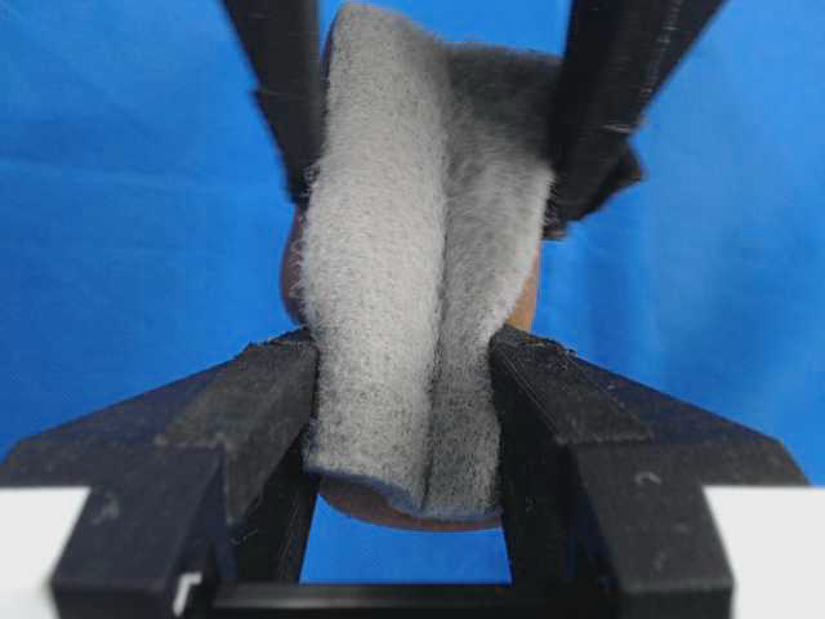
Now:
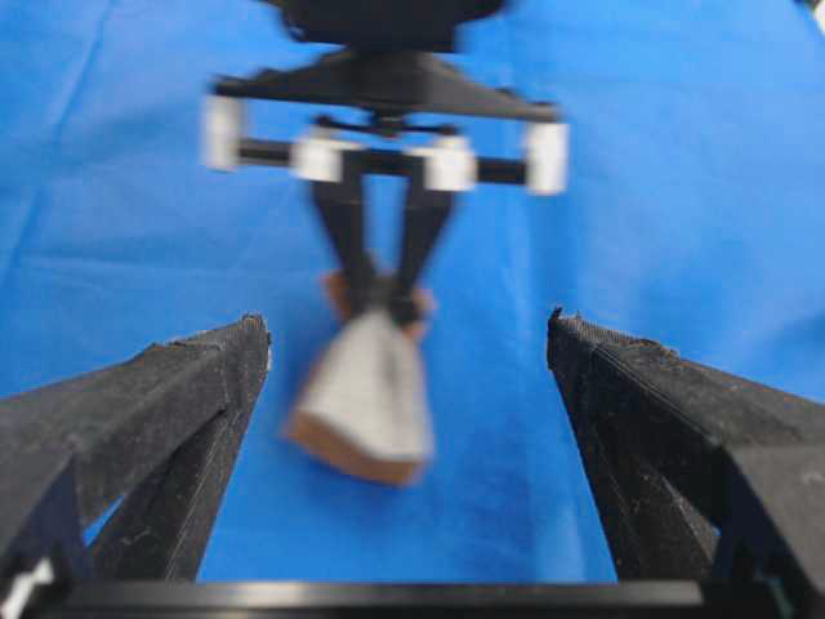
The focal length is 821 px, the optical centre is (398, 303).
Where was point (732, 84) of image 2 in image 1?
out of view
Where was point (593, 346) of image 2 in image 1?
on the gripper
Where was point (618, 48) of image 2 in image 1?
out of view
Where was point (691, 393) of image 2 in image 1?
on the gripper
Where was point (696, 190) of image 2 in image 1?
[819, 87]
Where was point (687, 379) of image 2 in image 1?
on the gripper
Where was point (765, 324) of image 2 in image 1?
out of view
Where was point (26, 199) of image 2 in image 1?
out of view
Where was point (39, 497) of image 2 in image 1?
on the gripper
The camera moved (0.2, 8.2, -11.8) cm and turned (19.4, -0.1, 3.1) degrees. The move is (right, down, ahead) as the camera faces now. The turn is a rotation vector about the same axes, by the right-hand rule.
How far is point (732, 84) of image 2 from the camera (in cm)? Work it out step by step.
In image 1: out of view, so can't triangulate
Estimated depth ≈ 52.2 cm
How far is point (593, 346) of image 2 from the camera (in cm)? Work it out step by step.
In image 1: it moves with the camera, so can't triangulate
Estimated depth ≈ 13.8 cm
